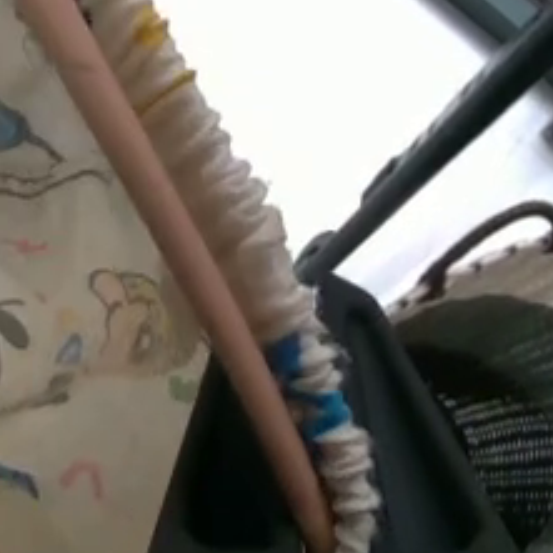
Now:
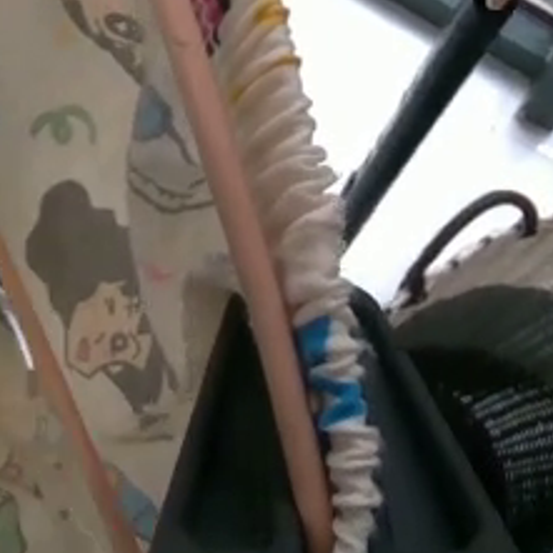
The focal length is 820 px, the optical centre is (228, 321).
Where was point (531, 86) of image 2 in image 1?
out of view
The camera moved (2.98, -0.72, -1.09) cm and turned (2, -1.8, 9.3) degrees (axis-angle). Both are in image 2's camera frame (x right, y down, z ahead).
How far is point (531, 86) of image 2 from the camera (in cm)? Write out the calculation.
Match in image 1: out of view, so can't triangulate
Depth ~ 120.3 cm
